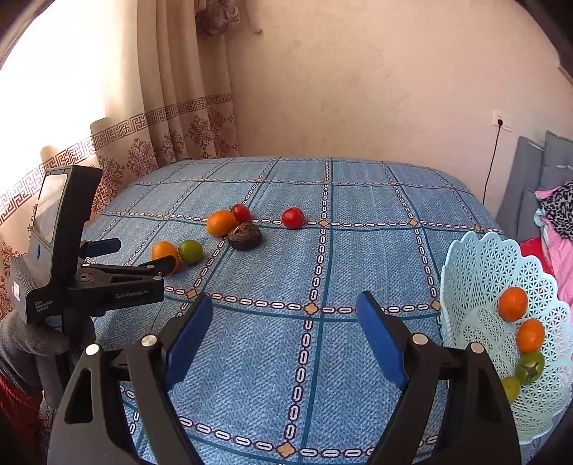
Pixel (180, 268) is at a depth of 246 millimeters.
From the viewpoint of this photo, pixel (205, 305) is 103 millimeters away.
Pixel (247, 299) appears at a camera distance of 209 millimeters.
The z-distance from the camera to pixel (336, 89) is 877 millimeters.
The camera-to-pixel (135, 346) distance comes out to 62 millimeters.
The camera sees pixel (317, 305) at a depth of 197 millimeters.
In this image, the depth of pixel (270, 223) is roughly 302 millimeters.
